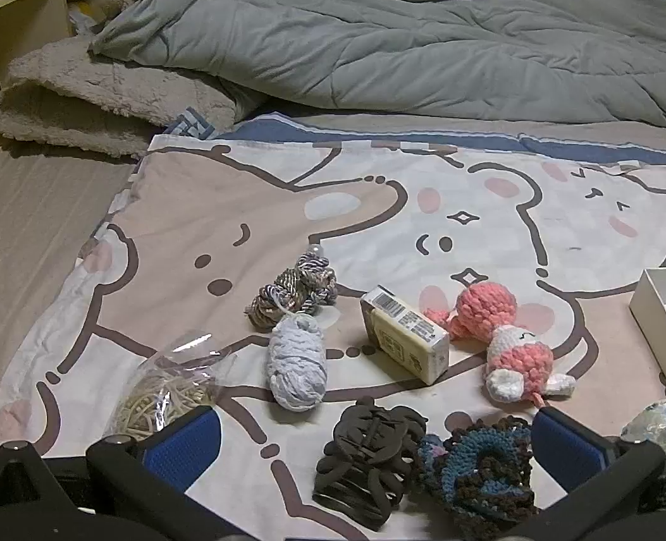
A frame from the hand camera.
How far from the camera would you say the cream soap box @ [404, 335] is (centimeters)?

Roughly 35.4 centimeters

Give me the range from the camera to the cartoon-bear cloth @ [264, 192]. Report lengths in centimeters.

Roughly 58.9 centimeters

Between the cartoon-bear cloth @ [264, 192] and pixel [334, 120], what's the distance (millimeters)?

Roughly 269 millimeters

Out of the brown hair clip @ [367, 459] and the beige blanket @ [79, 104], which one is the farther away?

The beige blanket

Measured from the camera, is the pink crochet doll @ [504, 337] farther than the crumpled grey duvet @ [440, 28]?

No

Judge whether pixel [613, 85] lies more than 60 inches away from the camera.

No

